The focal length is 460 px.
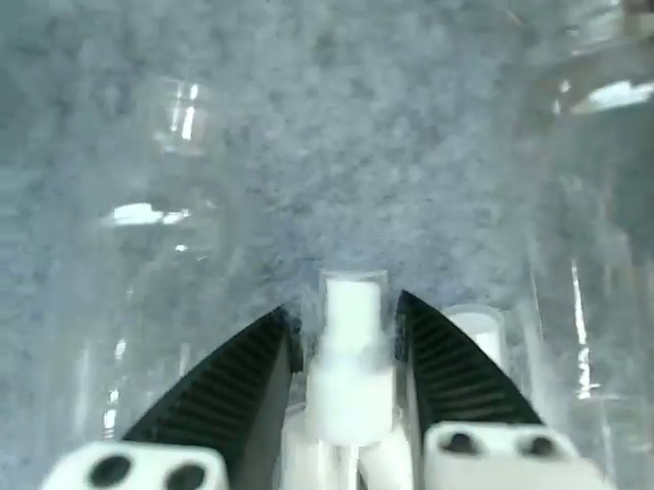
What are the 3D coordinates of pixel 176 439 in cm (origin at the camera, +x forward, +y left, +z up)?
(8.0, 2.6, -3.4)

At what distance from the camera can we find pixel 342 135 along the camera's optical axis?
10.9 cm

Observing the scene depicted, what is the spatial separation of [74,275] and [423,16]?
4.22 inches

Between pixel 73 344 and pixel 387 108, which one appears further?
pixel 73 344

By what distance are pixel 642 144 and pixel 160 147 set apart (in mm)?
112

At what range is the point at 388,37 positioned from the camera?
102mm

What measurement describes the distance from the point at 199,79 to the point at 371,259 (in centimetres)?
5.9

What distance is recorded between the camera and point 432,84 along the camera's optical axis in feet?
0.343

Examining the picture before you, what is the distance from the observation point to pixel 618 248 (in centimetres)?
11.2

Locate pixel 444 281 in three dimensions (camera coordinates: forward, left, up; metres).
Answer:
(0.117, -0.030, -0.009)

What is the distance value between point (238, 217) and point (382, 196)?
0.036 m

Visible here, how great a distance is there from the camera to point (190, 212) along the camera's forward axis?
116mm

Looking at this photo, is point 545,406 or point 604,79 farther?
point 545,406

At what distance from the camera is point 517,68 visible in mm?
103

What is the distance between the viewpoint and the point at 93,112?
11.1cm

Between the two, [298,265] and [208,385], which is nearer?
[208,385]

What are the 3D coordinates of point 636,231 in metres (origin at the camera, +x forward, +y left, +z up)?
(0.111, -0.074, 0.003)

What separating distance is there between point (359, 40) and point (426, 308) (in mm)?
66

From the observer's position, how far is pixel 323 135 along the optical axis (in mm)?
109

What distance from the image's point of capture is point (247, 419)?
89 millimetres

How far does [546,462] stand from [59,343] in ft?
0.401
